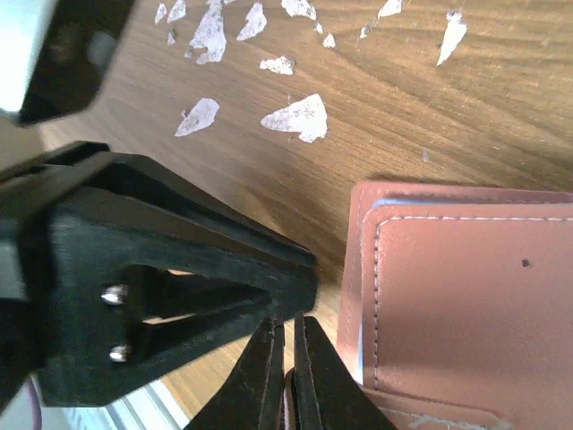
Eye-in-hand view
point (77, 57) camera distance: 8.7 centimeters.
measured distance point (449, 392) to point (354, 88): 10.1 centimeters.
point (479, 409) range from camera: 9.1 centimeters.
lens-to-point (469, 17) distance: 10.2 centimeters.
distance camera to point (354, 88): 12.5 centimeters.
